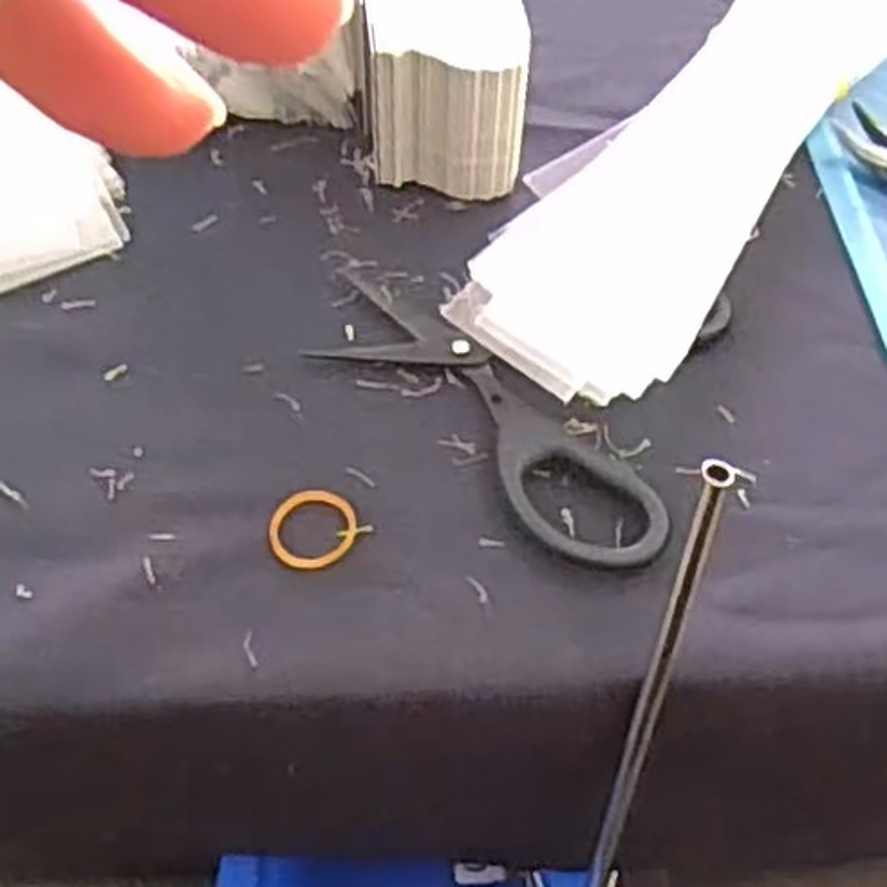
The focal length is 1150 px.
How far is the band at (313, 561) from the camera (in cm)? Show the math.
Opposite edges: (267, 530), (367, 530)
Physical span ~ 2.4 cm
Apparent span = 367 - 267 = 100 px
Distance from the camera = focal length * physical span / apparent span = 1150 * 2.4 / 100 = 27.6 cm
